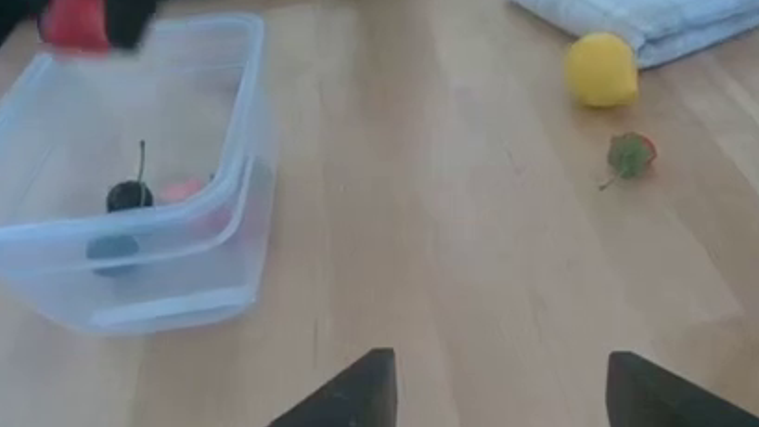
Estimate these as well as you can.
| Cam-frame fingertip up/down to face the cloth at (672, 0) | Up. |
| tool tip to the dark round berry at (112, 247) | 7.3 in. |
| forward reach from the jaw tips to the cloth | 13.5 in. |
